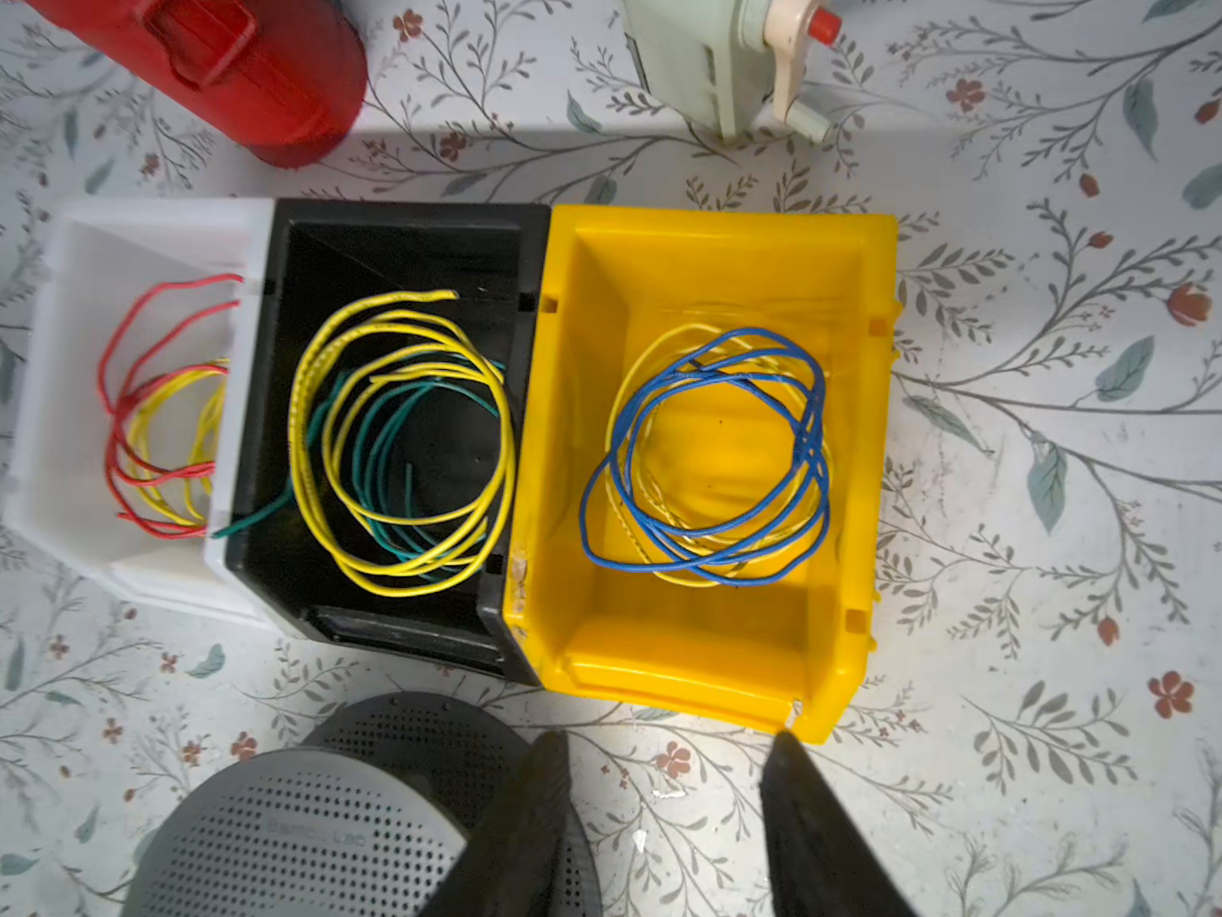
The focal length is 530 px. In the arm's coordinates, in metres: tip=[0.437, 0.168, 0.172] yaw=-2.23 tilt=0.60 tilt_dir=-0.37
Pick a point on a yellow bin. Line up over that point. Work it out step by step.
Yellow bin: at (676, 662)
Going straight down, the gripper lands at: (726, 612)
Error right in the picture ≈ -0.017 m
Error up in the picture ≈ -0.013 m
Picture right, in the arm's axes = (cos(yaw), sin(yaw)) = (cos(-2.23), sin(-2.23)) = (-0.612, -0.790)
Picture up, in the arm's axes = (-sin(yaw), cos(yaw)) = (0.790, -0.612)
Move = error right · picture right + error up · picture up = -0.017 · (-0.612, -0.790) + (-0.013) · (0.790, -0.612) = (0.000, 0.021) m
Target = tip + move = (0.437, 0.168) + (0.000, 0.021) = (0.437, 0.189) m
Distance to move = √(0.000² + 0.021²) = 0.021 m
Lined up already (within 0.02 m)? 0.021 ≥ 0.02, so no
